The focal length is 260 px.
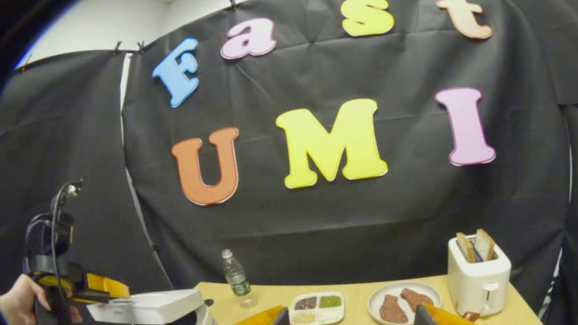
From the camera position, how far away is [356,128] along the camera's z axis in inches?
34.18

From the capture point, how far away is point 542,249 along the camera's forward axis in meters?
0.574

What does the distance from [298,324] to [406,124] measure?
79.9 cm

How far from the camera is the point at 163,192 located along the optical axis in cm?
104.3

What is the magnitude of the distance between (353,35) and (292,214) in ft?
2.716

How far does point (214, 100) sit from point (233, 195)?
44.3 cm

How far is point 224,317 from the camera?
0.658 metres

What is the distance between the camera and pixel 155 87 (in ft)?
3.484

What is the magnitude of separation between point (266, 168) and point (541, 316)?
1497mm

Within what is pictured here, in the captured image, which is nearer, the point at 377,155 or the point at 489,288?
the point at 489,288

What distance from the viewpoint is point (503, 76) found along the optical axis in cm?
68.0

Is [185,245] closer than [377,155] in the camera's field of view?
No

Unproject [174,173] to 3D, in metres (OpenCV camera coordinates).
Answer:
(-0.497, 0.031, 1.029)

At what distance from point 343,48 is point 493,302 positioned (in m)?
1.053

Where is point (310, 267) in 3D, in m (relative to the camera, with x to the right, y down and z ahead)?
(0.069, 0.437, 0.872)

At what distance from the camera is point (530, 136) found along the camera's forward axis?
63.7cm

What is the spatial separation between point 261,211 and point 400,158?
54.6cm

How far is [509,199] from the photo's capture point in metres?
0.659

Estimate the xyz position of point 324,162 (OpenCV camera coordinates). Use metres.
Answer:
(0.122, 0.001, 0.893)

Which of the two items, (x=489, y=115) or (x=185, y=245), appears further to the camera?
(x=185, y=245)

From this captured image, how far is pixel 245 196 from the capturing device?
96.0 cm
